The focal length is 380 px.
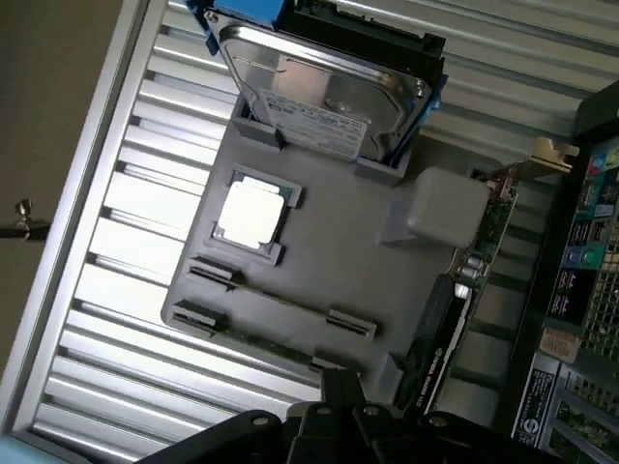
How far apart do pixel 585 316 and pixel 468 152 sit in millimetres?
140

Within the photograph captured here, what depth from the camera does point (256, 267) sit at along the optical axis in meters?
0.30

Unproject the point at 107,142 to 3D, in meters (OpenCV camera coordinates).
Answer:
(-0.168, -0.078, 0.315)

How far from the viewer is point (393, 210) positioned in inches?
11.12

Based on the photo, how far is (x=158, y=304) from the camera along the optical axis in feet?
1.01

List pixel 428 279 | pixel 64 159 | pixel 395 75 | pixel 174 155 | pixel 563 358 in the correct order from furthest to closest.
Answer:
pixel 64 159 → pixel 174 155 → pixel 428 279 → pixel 563 358 → pixel 395 75

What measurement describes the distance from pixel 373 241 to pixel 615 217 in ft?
0.51

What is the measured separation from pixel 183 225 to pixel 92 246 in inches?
3.10

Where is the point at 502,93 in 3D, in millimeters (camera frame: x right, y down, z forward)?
(156, -115, 303)

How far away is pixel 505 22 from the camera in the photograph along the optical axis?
305 millimetres

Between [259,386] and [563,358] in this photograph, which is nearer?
[563,358]

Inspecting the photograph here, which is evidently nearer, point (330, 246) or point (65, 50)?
point (330, 246)

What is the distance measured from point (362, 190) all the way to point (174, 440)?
24.8 centimetres

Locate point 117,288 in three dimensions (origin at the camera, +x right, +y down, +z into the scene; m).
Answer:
(-0.156, 0.043, 0.309)

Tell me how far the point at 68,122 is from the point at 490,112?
1.24 meters

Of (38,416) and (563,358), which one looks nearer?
(563,358)

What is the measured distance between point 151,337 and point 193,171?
0.14 meters

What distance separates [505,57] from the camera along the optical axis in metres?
0.30

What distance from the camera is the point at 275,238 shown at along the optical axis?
0.30 metres

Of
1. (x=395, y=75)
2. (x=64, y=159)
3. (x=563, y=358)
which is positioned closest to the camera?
(x=395, y=75)

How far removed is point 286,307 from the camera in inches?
11.65

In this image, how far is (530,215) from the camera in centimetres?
29.8

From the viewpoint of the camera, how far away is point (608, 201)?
0.25m
